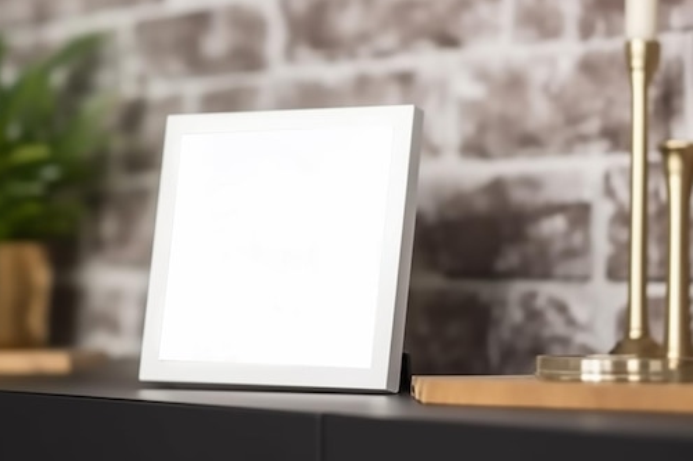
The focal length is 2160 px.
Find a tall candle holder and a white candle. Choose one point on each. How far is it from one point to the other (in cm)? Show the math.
Tall candle holder: pixel (639, 175), depth ≈ 164.1 cm
White candle: pixel (641, 10), depth ≈ 165.6 cm
Gap across the image ≈ 12.7 cm
Depth gap = 165.6 − 164.1 = 1.5 cm
Straight-line distance = √(gap across the image² + depth gap²) = √(12.7² + 1.5²) = 12.8 cm
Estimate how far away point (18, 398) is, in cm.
161.7
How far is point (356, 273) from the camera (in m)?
1.648
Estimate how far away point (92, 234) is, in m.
2.208
